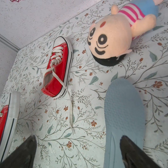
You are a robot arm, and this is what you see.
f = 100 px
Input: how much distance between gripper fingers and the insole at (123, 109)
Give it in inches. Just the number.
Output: 6.2
